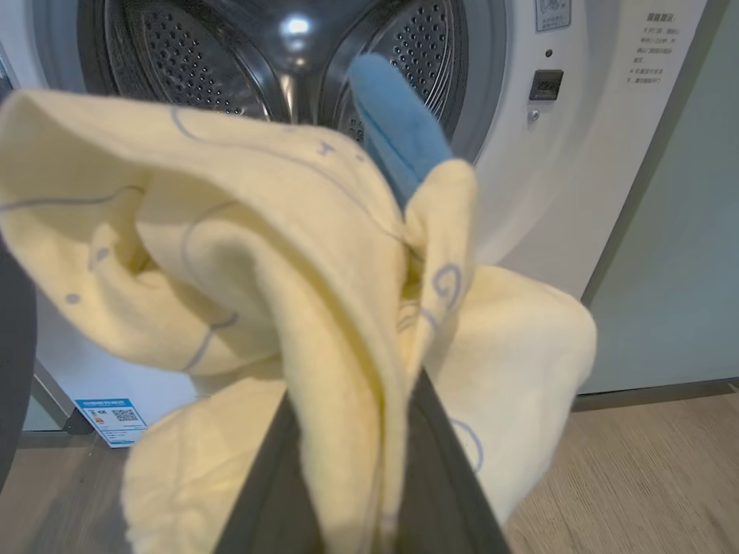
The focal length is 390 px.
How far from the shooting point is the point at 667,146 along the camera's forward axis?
0.317 m

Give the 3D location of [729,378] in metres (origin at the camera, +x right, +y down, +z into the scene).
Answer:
(0.552, 0.156, 0.584)

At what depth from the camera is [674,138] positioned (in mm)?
313

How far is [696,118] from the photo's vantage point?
0.303m

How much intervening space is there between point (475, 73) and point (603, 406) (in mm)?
589

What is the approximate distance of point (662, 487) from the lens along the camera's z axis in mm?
538

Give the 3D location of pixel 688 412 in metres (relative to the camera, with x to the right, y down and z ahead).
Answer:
(0.523, 0.224, 0.631)

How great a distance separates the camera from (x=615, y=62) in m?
0.269

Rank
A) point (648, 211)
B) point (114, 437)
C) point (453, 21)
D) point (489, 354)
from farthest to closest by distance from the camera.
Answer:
1. point (114, 437)
2. point (648, 211)
3. point (453, 21)
4. point (489, 354)

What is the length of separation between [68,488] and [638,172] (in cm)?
79.1

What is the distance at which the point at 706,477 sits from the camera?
548mm

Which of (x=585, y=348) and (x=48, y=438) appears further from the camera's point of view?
(x=48, y=438)

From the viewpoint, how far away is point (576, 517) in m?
0.507

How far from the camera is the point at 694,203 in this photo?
0.358 metres

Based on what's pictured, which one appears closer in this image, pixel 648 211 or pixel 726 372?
pixel 648 211

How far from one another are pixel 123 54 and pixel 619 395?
80.2 cm

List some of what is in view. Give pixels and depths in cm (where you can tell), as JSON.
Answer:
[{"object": "clothes", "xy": [236, 251]}, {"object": "washing machine", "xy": [572, 171], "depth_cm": 32.4}]

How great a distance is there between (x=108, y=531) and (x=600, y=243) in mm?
686
